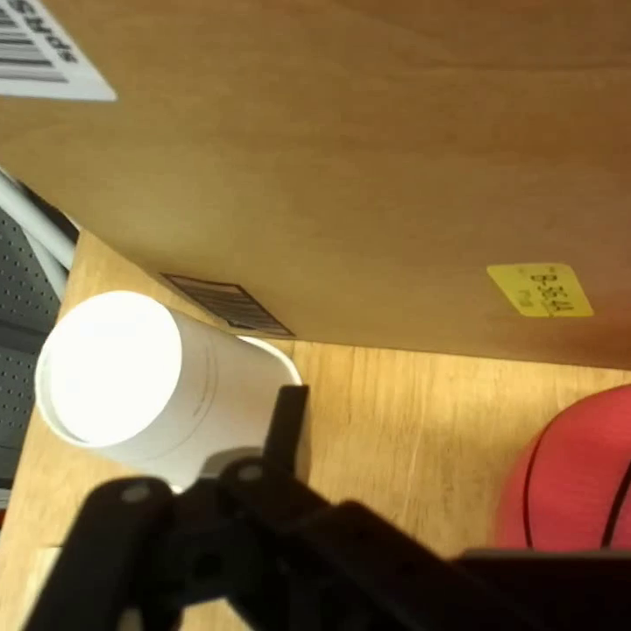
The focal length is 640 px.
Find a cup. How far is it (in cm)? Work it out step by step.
Pixel: (155, 386)
Opposite edges: (128, 465), (191, 318)
Apparent size = sqrt((191 - 128)^2 + (465 - 318)^2) = 160 px
Real size ≈ 6.0 cm
Distance from the camera = focal length * real size / apparent size = 640 * 6.0 / 160 = 24.0 cm
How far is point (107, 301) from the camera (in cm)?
24.3
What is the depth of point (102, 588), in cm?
8.6
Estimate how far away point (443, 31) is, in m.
0.107
